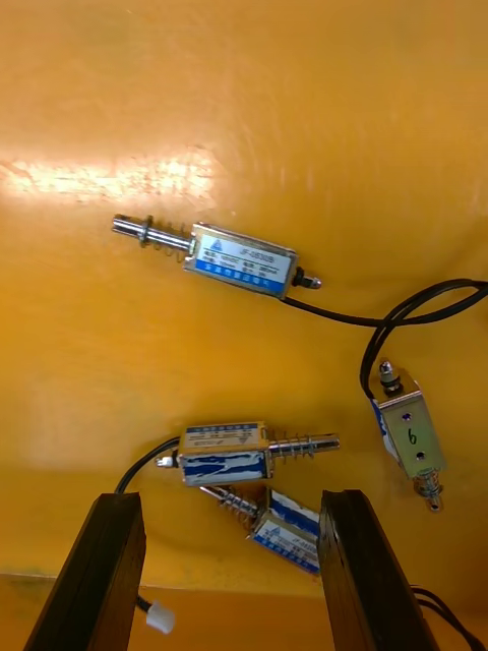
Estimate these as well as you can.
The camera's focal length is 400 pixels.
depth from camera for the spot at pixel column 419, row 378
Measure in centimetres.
The camera is 13.3 centimetres from the spot at pixel column 419, row 378.
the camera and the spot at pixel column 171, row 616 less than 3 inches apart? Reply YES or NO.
NO
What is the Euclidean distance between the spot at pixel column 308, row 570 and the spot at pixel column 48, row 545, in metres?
Approximately 0.103 metres.
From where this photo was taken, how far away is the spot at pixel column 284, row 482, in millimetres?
It's roughly 146 millimetres from the lens.
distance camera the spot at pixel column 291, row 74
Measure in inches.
4.4 inches from the camera.
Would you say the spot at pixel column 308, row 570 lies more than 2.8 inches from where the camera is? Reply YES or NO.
YES
